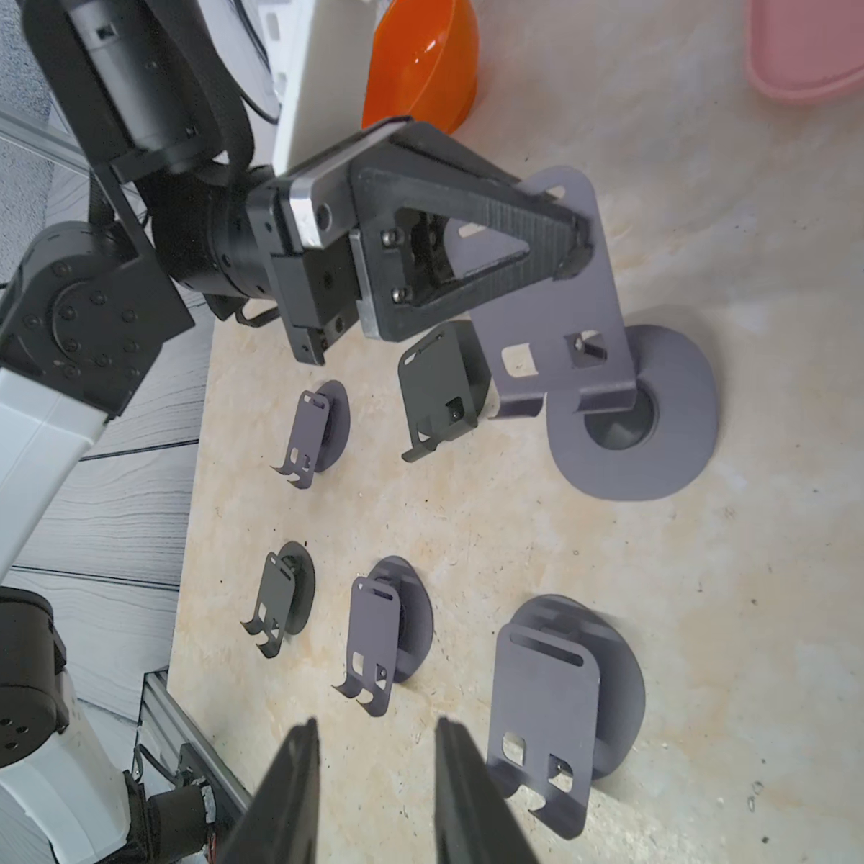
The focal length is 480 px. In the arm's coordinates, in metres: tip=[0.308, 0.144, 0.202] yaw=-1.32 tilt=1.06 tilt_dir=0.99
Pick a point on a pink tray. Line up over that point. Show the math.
Pink tray: at (823, 46)
Going straight down, the gripper lands at: (711, 656)
Offset right in the image ≈ 0.075 m
Offset up in the image ≈ 0.241 m
Image right, in the arm's axes = (cos(yaw), sin(yaw)) = (cos(-1.32), sin(-1.32)) = (0.248, -0.969)
Image up, in the arm's axes = (-sin(yaw), cos(yaw)) = (0.969, 0.248)
Move = offset right × image right + offset up × image up = 0.075 × (0.248, -0.969) + 0.241 × (0.969, 0.248) = (0.252, -0.013) m
Goal = tip + move = (0.308, 0.144) + (0.252, -0.013) = (0.560, 0.131) m
Distance to move = √(0.252² + (-0.013)²) = 0.252 m
Lined up before the move (within 0.02 m)? 0.252 ≥ 0.02, so no
